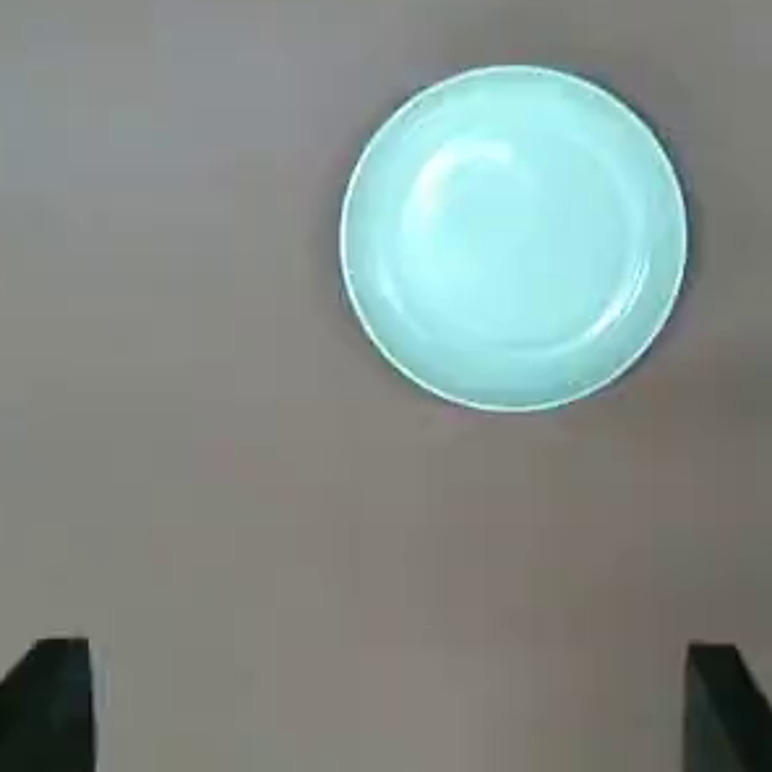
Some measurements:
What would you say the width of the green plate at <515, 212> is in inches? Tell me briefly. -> roughly 7.8 inches
